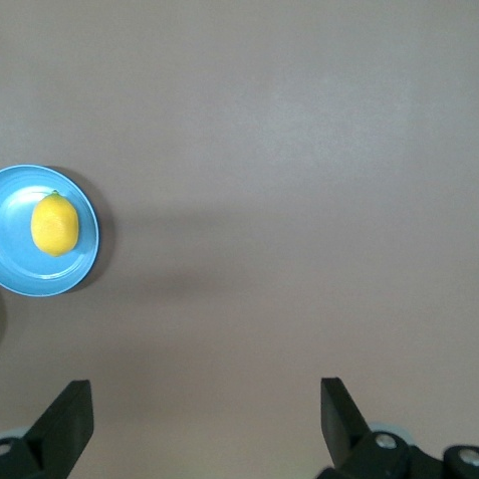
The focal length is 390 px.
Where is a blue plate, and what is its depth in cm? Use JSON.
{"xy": [4, 201], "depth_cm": 59.7}
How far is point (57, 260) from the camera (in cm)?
61.0
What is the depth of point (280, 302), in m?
0.616
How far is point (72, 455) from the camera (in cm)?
13.0
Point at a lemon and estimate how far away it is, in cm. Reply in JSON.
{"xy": [55, 220], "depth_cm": 53.5}
